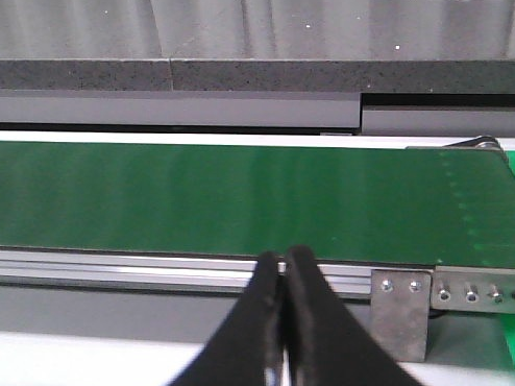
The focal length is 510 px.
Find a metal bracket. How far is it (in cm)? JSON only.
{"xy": [400, 293], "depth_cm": 29.0}
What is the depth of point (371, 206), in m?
0.345
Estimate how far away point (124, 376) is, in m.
0.314
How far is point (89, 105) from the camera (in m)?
0.633
